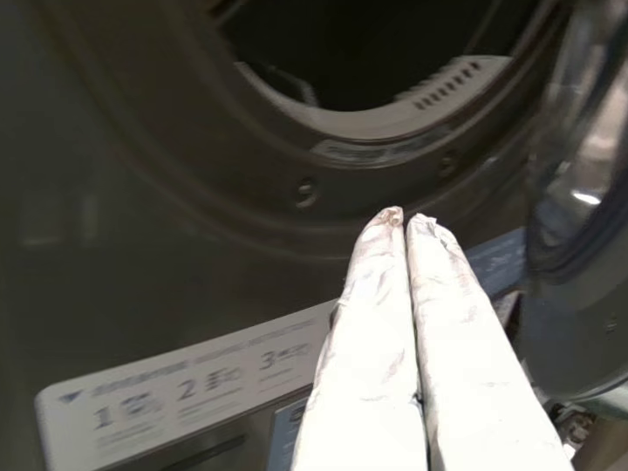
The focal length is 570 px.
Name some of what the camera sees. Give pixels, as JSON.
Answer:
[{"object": "open dryer", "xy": [351, 62]}]

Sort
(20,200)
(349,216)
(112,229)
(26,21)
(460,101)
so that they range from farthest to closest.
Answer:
(460,101) > (349,216) > (112,229) > (20,200) > (26,21)

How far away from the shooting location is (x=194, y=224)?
365mm

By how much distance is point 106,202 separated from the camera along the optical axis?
0.322 meters

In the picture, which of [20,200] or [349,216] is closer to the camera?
[20,200]

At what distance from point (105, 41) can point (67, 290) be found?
136 millimetres

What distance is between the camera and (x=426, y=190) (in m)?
0.512

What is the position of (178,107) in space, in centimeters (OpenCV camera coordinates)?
(-7.5, -7.0, 32.7)

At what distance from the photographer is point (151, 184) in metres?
0.336

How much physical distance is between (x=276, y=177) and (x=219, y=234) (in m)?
0.055

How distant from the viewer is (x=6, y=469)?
368mm

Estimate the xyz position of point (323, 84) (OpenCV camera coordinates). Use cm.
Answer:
(0.6, -10.5, 40.6)

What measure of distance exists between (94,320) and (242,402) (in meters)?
0.171

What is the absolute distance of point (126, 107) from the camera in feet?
1.013

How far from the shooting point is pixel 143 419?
16.36 inches

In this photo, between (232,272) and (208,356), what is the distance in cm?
7.1

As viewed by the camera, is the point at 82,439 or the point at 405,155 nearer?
the point at 82,439

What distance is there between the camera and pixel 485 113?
1.711ft
